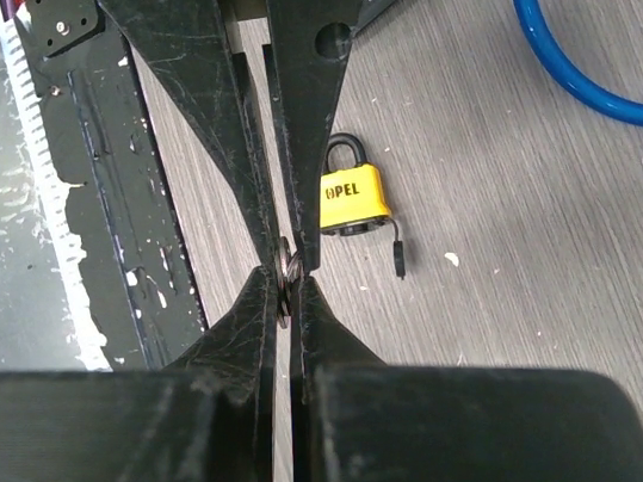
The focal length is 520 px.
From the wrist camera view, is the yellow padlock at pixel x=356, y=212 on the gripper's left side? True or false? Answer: false
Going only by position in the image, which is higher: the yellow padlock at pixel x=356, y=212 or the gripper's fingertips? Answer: the yellow padlock at pixel x=356, y=212
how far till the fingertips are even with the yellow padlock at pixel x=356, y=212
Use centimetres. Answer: 13.0
